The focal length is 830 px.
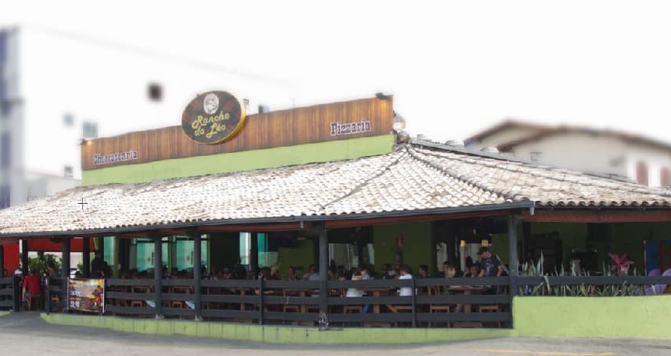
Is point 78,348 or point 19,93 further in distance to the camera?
point 78,348

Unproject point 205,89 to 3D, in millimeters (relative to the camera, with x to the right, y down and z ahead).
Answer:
(-551, -376, 3510)

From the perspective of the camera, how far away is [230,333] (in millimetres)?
16702

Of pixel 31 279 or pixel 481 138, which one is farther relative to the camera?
pixel 481 138

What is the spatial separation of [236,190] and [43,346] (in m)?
5.73

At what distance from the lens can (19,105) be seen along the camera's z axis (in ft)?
6.45

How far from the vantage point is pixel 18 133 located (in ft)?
6.66

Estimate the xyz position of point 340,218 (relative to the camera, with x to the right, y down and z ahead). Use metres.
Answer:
(0.08, 0.72, 14.77)

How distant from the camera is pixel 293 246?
2240 centimetres

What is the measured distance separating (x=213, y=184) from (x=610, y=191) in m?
10.2

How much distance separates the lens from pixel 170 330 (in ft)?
57.8

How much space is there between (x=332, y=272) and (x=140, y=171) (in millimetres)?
9785

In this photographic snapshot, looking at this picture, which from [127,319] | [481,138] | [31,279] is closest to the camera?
[127,319]

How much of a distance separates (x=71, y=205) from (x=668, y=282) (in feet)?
52.1

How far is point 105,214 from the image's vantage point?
19.9 metres

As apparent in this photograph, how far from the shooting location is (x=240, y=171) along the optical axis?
885 inches

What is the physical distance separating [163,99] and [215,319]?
1522cm

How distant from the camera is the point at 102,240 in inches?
1050

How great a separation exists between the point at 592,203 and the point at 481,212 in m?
1.84

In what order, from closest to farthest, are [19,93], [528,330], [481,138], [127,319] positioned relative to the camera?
[19,93]
[528,330]
[127,319]
[481,138]

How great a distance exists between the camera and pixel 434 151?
20448mm

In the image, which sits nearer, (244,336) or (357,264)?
(244,336)

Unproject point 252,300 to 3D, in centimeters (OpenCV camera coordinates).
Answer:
(-168, 248, 1663)
